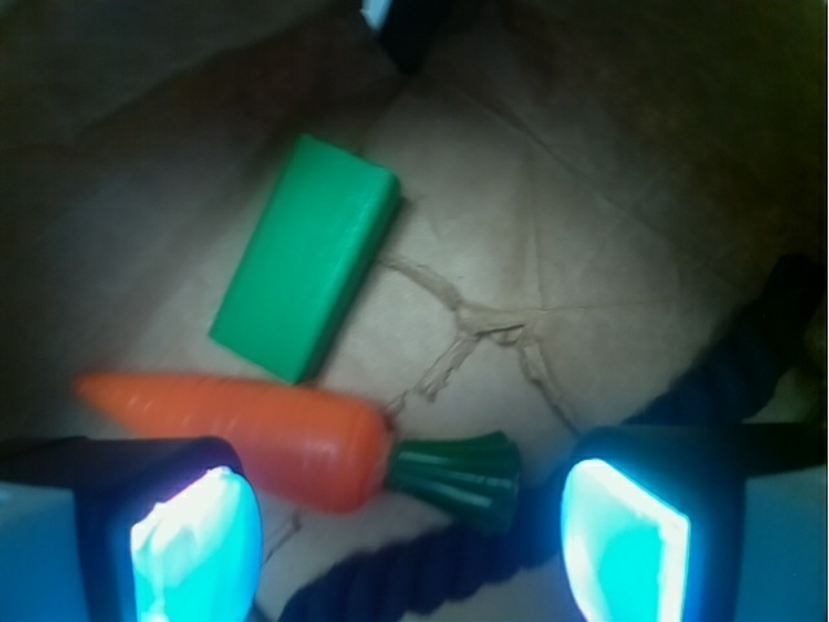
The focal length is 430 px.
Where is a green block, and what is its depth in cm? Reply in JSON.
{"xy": [329, 213], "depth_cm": 11.8}
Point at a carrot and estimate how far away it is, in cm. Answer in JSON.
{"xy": [315, 447], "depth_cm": 10.4}
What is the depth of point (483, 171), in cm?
12.7
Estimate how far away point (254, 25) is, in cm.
8.2
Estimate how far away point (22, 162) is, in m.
0.088
